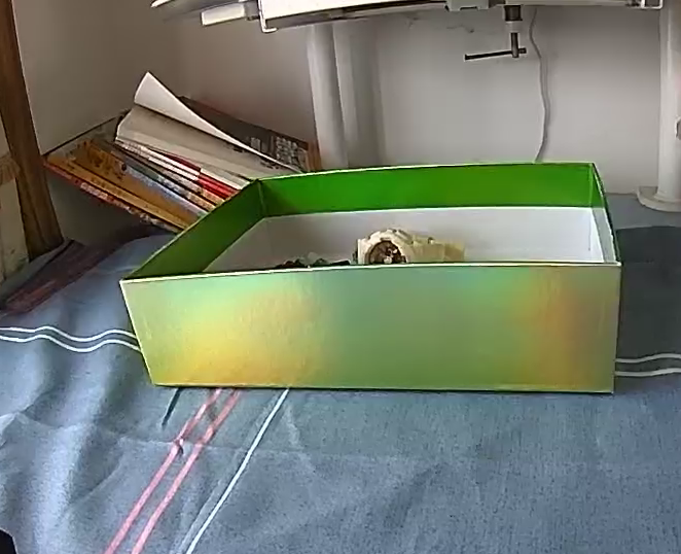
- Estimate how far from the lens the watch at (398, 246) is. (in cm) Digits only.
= 43.8
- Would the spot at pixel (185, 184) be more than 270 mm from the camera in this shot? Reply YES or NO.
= YES
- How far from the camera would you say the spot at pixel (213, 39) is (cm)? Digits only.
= 72.4
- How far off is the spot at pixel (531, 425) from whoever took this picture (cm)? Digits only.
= 28.8
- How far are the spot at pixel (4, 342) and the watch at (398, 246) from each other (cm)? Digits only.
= 35.4
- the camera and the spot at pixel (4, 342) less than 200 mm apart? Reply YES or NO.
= NO
